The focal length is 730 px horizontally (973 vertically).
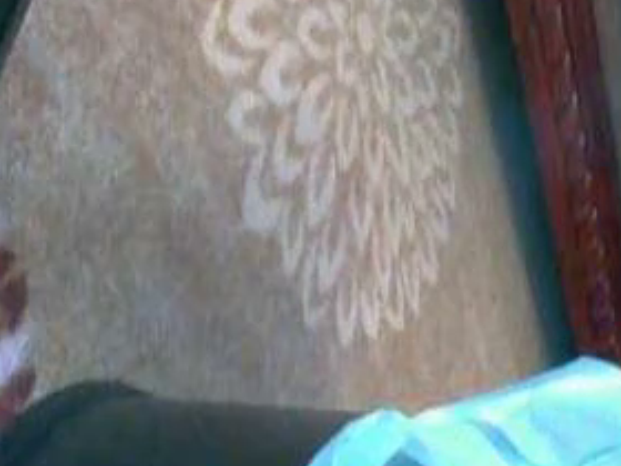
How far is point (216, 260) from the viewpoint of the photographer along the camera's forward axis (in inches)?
20.31

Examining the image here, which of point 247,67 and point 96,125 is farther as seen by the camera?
point 247,67

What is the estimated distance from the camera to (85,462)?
338 mm

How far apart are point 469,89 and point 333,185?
12.12 inches

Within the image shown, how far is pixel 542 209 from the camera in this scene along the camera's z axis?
1083mm

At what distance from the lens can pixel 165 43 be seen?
1.583 feet

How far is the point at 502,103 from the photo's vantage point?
3.158 ft

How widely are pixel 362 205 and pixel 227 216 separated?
18.9 cm

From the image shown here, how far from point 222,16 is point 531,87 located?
0.42m

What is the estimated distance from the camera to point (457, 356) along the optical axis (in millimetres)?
839

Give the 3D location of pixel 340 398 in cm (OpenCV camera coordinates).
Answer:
(2.7, 11.2, 64.3)

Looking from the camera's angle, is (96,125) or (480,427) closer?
(480,427)

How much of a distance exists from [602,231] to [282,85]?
47.3cm

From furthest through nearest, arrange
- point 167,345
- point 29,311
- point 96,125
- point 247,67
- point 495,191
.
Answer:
point 495,191 → point 247,67 → point 167,345 → point 96,125 → point 29,311

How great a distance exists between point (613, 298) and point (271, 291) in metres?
0.53

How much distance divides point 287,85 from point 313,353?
6.65 inches

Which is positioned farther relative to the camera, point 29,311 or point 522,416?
point 29,311

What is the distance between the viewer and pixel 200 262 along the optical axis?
50.3 centimetres

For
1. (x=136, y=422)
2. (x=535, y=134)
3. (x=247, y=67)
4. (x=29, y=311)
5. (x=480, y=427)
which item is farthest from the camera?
(x=535, y=134)

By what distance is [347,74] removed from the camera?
66.4 cm

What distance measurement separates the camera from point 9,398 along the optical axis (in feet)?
1.24

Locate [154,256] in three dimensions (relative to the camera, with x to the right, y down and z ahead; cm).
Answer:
(-10.2, 1.2, 46.6)

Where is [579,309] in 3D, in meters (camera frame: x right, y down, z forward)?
(0.344, 0.075, 0.928)
